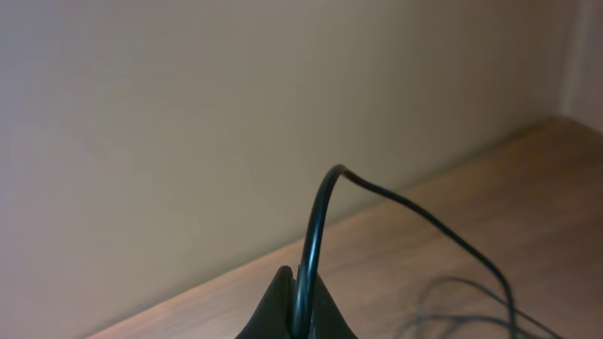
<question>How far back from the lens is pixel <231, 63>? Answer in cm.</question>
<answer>43.4</answer>
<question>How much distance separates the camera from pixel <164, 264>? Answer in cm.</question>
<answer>64.5</answer>
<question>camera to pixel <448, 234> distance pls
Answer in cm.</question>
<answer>53.2</answer>
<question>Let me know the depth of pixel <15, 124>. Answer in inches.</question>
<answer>16.4</answer>
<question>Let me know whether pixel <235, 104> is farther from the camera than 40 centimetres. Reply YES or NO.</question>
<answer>YES</answer>
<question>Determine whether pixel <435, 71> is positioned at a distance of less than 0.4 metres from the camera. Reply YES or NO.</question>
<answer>NO</answer>
